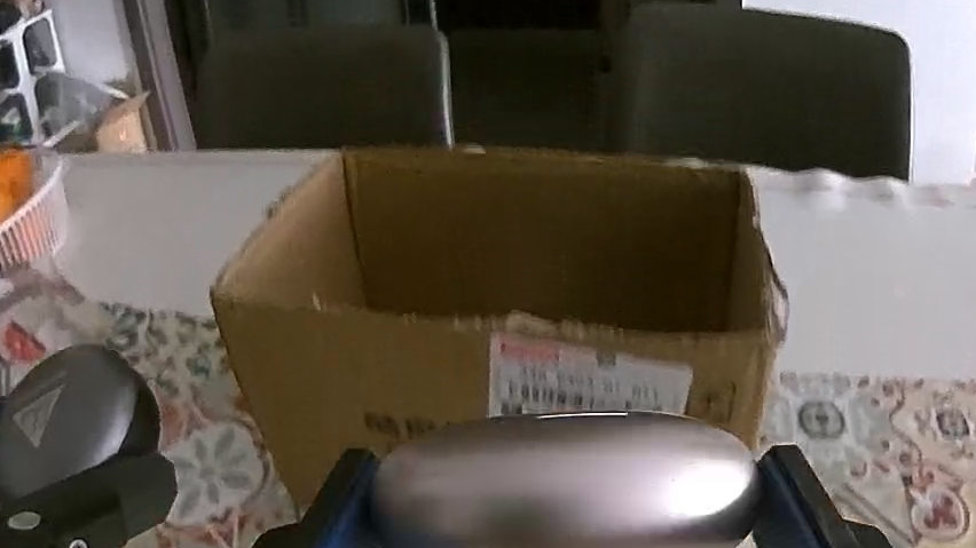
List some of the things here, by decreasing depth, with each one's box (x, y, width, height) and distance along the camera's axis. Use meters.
dark gray chair: [609, 3, 302, 177], 0.816 m
dark gray chair: [195, 24, 257, 125], 0.790 m
brown cardboard box: [212, 150, 573, 352], 0.445 m

